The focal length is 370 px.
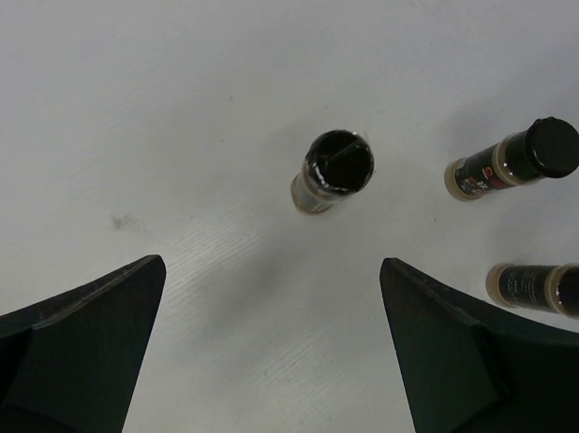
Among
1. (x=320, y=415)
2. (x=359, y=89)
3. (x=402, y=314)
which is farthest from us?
(x=359, y=89)

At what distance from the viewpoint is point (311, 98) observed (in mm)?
331

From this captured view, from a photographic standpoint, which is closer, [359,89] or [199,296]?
[199,296]

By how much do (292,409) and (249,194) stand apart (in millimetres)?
181

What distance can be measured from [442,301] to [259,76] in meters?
0.283

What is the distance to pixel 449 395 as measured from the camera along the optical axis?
89 millimetres

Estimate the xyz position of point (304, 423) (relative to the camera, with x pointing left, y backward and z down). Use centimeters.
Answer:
(-1.3, -29.4, 16.9)

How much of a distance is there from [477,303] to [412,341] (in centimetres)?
2.7

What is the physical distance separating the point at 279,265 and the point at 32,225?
0.201m

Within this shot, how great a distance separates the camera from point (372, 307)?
314 mm

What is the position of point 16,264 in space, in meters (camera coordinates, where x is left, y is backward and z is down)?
(0.215, -0.282, 0.038)

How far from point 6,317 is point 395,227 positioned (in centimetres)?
29.0

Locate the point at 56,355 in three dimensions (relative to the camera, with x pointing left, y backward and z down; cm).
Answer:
(5.2, -7.9, 3.1)

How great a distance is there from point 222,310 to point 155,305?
161 mm

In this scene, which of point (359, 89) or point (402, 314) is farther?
point (359, 89)

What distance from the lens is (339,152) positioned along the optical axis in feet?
0.714

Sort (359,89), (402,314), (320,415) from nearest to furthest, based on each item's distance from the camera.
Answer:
(402,314) < (320,415) < (359,89)

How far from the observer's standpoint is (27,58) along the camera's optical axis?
0.997 ft

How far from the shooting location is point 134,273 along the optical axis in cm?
12.2

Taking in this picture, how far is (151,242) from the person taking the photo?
29.7cm

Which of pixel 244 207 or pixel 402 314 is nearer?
pixel 402 314

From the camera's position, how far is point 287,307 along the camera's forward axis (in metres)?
0.304

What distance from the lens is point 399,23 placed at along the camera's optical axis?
35.3 cm
